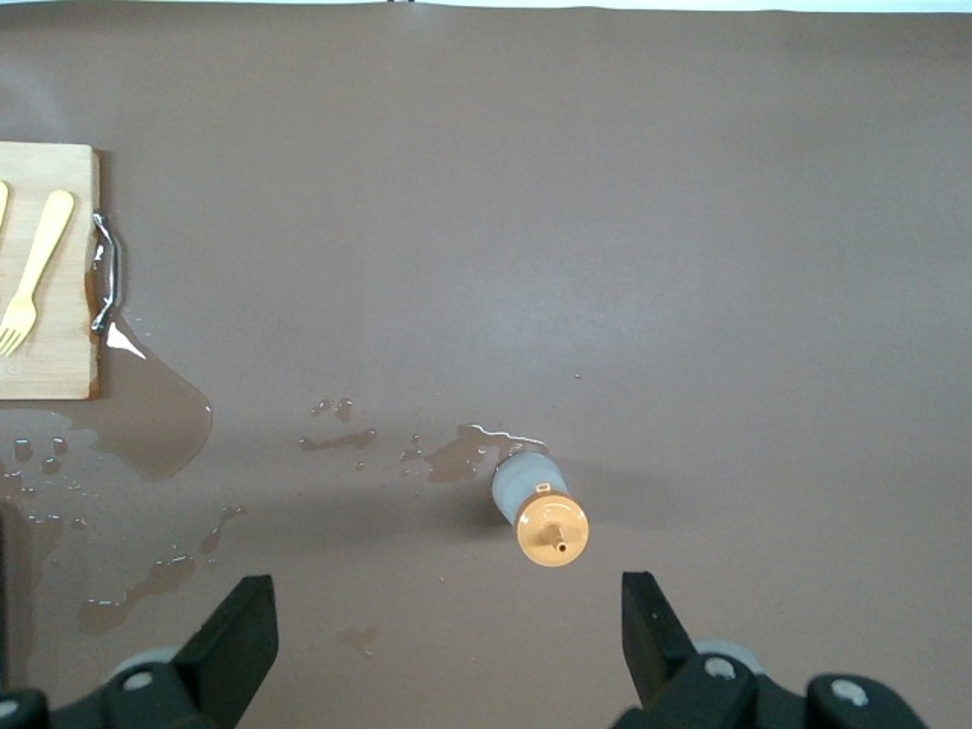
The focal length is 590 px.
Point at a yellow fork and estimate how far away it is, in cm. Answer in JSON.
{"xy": [35, 269], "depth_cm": 53.8}
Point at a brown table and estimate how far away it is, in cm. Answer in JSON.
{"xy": [608, 230], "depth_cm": 59.1}
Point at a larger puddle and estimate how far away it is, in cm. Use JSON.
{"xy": [160, 418], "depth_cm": 56.5}
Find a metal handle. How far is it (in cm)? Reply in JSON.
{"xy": [113, 271], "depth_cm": 55.7}
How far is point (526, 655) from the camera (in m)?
0.588
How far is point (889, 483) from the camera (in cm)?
60.9
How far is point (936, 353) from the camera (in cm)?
61.1
